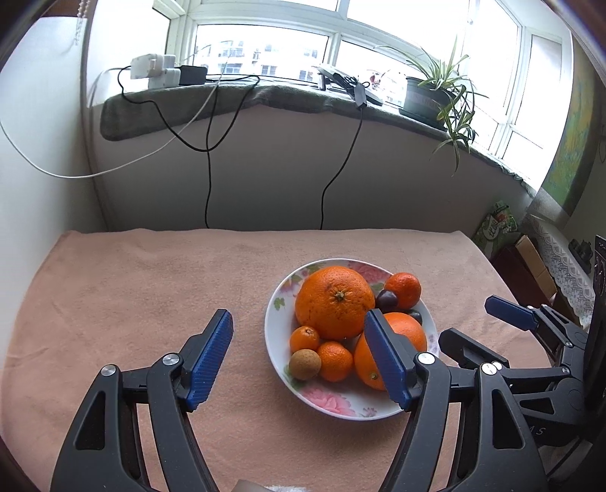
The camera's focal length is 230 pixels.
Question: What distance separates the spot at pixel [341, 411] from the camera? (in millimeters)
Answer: 145

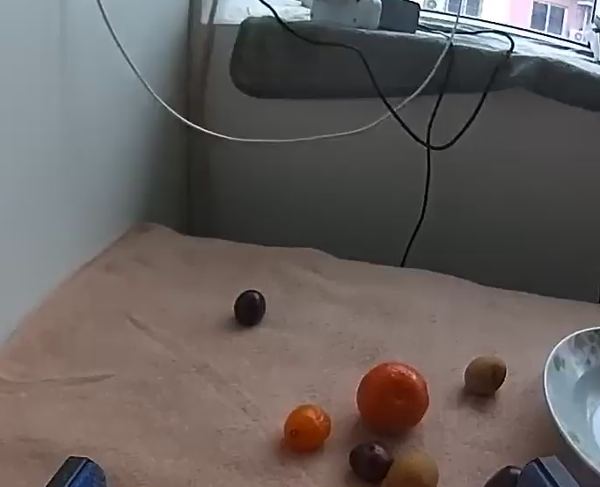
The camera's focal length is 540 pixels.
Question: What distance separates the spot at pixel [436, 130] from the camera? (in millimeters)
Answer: 547

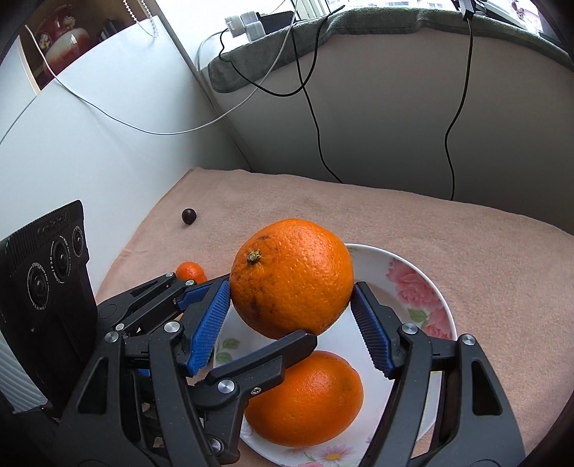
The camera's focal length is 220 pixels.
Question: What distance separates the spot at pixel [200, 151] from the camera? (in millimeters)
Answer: 476

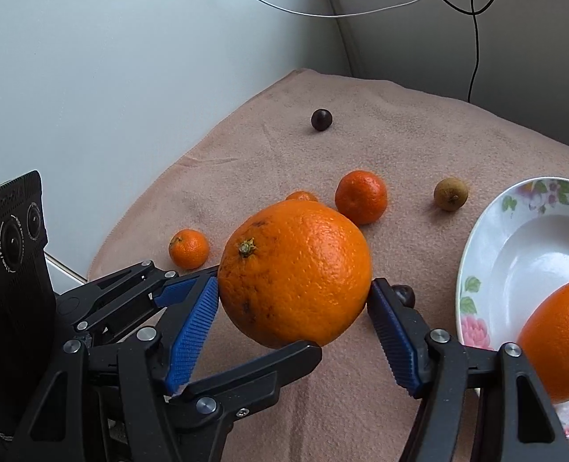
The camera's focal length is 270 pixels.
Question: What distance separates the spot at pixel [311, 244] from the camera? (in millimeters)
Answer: 104

